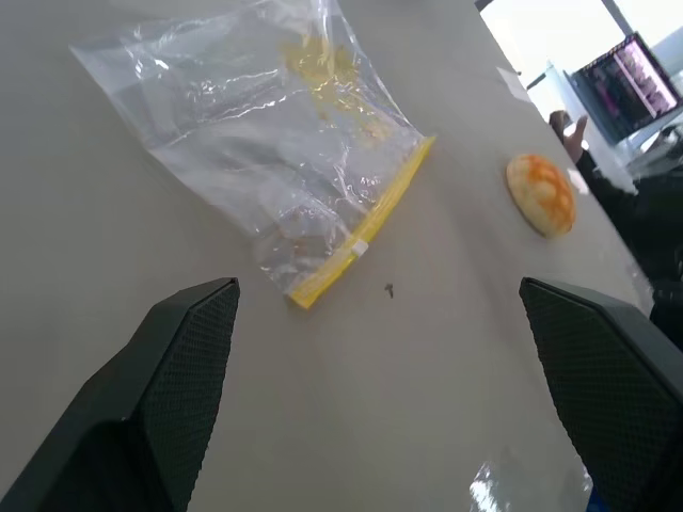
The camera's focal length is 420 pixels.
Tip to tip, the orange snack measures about 94 mm.
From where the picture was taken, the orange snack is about 417 mm away.
